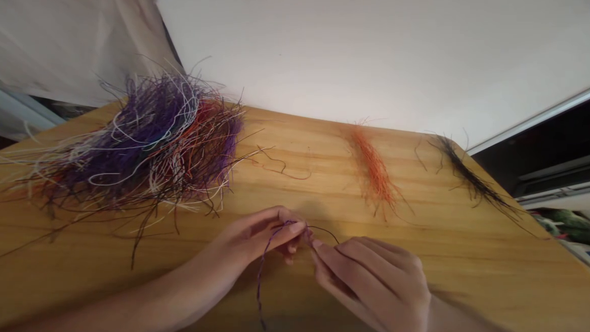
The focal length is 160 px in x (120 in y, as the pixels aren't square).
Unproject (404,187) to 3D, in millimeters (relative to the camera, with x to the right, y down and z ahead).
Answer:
(210, 53, 290)

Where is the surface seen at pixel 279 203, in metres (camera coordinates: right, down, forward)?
(-0.021, 0.073, 0.238)

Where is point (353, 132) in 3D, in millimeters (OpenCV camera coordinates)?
(152, -113, 397)

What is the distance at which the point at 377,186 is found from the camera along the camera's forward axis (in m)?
0.281

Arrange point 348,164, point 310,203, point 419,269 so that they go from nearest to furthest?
point 419,269, point 310,203, point 348,164

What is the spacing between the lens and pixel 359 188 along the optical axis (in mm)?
277

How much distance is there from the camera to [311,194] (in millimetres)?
256

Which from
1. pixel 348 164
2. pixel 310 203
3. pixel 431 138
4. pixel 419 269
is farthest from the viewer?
pixel 431 138

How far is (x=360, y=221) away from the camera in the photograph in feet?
0.759

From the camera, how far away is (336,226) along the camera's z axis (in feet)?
0.733

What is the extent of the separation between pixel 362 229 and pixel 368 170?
0.483 feet

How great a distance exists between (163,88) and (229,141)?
0.168 m

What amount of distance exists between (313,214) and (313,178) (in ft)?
0.268

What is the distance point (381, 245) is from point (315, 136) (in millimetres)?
297

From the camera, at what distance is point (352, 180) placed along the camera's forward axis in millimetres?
287

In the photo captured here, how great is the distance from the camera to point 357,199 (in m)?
0.259

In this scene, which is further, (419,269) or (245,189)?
(245,189)

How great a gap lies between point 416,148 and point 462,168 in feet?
0.358

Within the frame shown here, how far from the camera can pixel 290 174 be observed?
0.912 feet

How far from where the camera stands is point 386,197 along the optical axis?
263 millimetres

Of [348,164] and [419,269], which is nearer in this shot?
[419,269]

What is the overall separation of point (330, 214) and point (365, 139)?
0.865 ft
